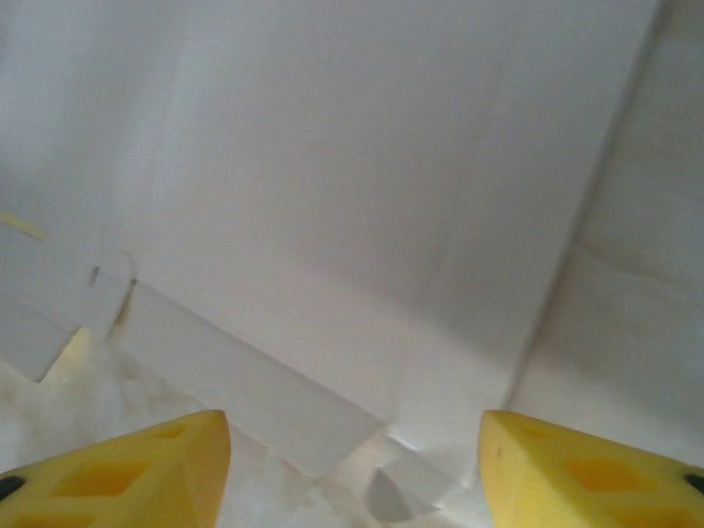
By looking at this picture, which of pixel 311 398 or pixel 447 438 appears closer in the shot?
pixel 447 438

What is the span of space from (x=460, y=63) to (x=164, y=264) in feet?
0.462

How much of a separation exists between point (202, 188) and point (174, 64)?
5.6 centimetres

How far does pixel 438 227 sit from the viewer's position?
0.426 ft

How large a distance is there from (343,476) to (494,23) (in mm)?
149

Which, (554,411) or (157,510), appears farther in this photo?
(554,411)

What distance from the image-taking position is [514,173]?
12.0 centimetres

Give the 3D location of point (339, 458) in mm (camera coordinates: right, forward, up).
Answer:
(-4, 148, -65)

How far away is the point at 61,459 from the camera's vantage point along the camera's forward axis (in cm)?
7.0

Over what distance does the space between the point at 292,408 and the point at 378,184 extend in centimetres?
8.5

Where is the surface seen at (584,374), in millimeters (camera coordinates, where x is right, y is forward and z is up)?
(61, 112, -28)

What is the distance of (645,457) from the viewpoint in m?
0.070

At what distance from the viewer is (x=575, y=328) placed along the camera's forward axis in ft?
0.371

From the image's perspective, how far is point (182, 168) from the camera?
18.0cm

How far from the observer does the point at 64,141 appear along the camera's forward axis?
220 mm

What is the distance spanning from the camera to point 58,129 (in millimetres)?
222

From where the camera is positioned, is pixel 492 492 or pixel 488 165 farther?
pixel 488 165
